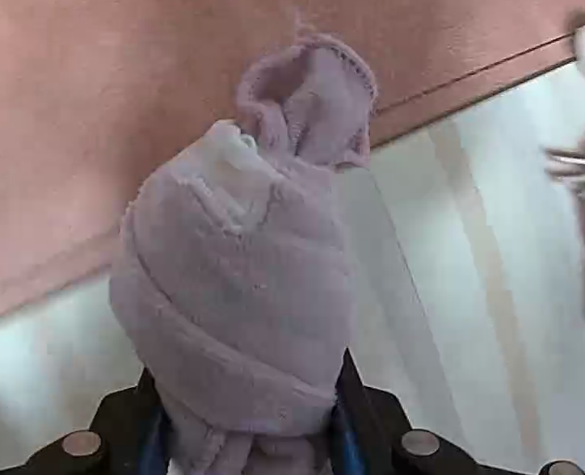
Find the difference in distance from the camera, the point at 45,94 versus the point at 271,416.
5.7 cm

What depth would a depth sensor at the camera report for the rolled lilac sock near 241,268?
9.1 cm

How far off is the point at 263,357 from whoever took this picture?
9.2 cm

